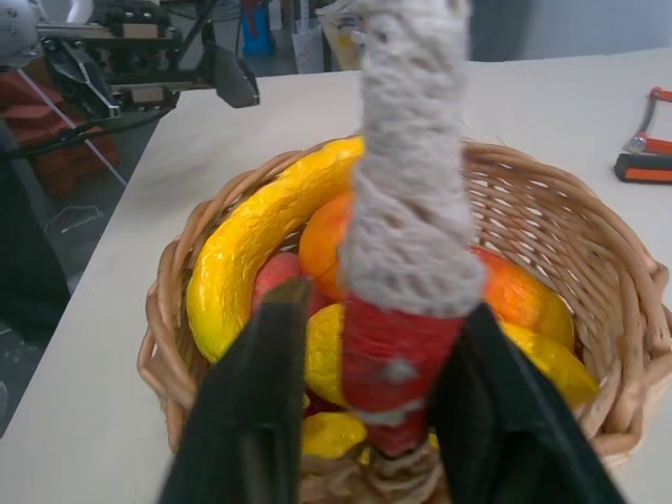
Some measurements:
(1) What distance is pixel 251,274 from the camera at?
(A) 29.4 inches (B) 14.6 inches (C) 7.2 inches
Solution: (C) 7.2 inches
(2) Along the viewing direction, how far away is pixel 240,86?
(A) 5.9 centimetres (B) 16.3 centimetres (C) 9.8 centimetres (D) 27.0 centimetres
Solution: (D) 27.0 centimetres
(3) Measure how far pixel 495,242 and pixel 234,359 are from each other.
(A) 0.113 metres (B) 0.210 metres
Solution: (B) 0.210 metres
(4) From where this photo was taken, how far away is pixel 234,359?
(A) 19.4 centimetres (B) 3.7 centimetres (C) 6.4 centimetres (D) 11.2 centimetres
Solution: (C) 6.4 centimetres
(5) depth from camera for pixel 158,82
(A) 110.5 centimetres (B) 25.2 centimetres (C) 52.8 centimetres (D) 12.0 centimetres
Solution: (B) 25.2 centimetres
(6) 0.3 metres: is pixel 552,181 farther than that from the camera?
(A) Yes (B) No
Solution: (B) No
